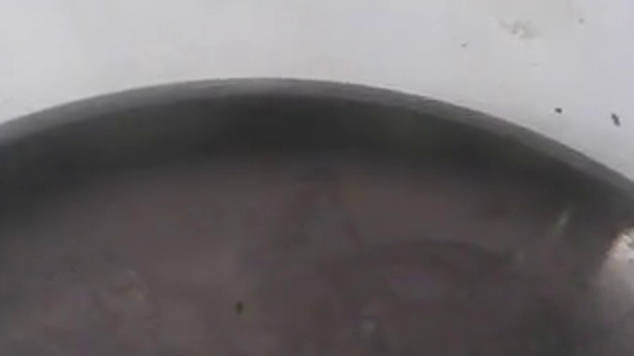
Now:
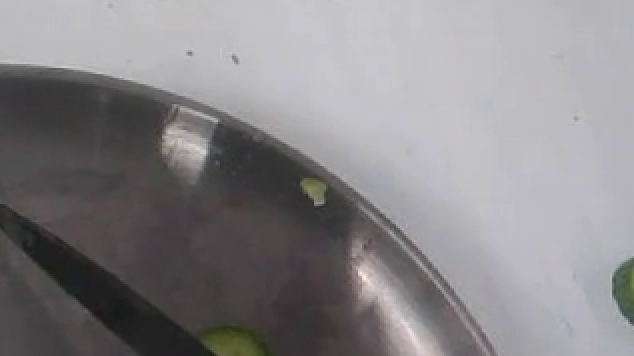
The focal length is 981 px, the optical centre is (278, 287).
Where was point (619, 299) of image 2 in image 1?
out of view
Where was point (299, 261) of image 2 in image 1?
out of view
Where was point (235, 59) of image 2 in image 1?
[615, 119]
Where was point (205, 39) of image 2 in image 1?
[581, 91]
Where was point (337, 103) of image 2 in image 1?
out of view
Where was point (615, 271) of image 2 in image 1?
out of view
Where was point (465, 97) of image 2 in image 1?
out of view
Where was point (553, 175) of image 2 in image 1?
out of view
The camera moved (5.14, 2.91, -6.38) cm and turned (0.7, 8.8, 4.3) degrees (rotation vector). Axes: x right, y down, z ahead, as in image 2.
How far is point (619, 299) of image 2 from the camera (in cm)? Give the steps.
In image 1: out of view, so can't triangulate
Depth ~ 31.9 cm
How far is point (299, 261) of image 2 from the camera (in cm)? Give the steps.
In image 1: out of view, so can't triangulate
Depth ~ 27.4 cm
